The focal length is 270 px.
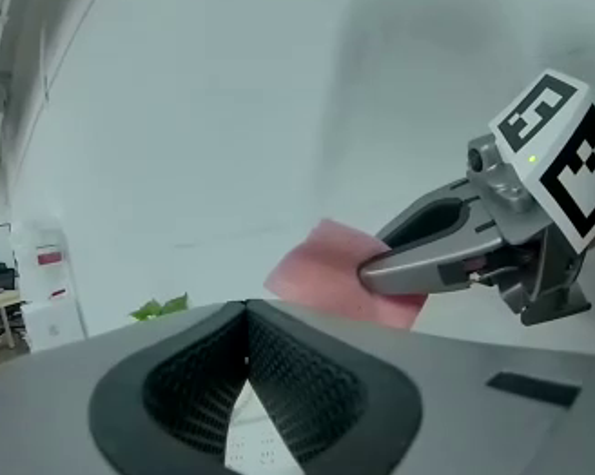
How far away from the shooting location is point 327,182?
0.42 meters

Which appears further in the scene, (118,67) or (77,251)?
(77,251)

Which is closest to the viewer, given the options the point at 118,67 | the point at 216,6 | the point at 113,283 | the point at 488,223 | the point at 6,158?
the point at 488,223

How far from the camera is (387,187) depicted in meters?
0.38

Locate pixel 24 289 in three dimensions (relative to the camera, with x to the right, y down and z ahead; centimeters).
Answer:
(-141.0, 37.5, 105.6)

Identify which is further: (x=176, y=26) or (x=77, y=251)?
(x=77, y=251)

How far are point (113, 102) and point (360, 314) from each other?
93.3 cm

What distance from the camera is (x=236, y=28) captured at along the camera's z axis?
414 millimetres

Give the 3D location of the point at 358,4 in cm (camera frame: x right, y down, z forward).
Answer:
(10.7, -32.8, 31.2)

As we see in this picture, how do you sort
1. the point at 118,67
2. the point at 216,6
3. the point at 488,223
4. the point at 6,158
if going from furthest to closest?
the point at 6,158, the point at 118,67, the point at 216,6, the point at 488,223

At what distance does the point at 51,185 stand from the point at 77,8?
1062 mm

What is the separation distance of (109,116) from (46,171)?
1150 millimetres

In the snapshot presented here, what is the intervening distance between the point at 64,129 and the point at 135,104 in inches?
31.66

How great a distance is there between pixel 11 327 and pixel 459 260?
4842 millimetres

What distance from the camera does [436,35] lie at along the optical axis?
0.28 metres

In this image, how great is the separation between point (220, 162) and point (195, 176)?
3.39 inches

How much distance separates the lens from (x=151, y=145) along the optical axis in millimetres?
617

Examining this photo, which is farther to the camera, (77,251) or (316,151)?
(77,251)

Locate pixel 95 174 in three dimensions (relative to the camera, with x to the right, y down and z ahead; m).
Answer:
(-0.756, -0.206, 0.835)

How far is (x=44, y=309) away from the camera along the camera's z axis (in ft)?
3.50

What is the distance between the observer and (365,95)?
1.156ft

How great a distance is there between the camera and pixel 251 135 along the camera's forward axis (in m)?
0.46

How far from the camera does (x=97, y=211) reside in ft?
2.87
